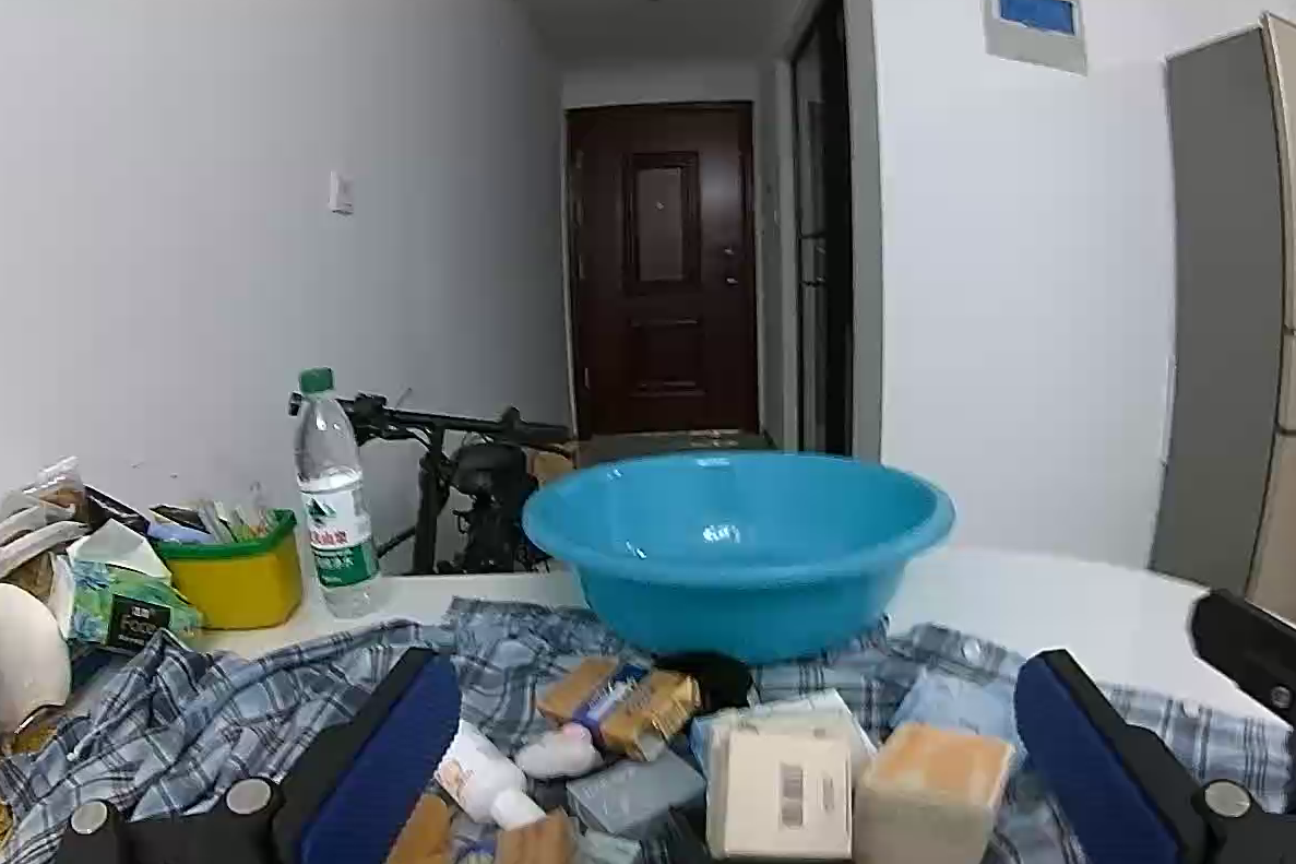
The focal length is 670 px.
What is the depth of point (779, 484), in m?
0.69
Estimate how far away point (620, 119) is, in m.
3.92
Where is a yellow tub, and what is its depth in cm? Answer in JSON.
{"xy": [249, 581], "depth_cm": 47.3}
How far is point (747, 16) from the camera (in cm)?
304.5
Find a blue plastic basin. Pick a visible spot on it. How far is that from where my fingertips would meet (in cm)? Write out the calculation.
Where the fingertips would meet: pixel (736, 634), depth ≈ 13.1 cm
Blue plastic basin: pixel (752, 577), depth ≈ 38.7 cm
Ahead = object depth - fingertip depth = 38.7 - 13.1 = 25.6 cm
Right of the fingertips ≈ 0.9 cm
Down from the fingertips ≈ 3.4 cm
Straight-line distance = sqrt(ahead^2 + right^2 + down^2) = sqrt(25.6^2 + 0.9^2 + 3.4^2) = 25.8 cm
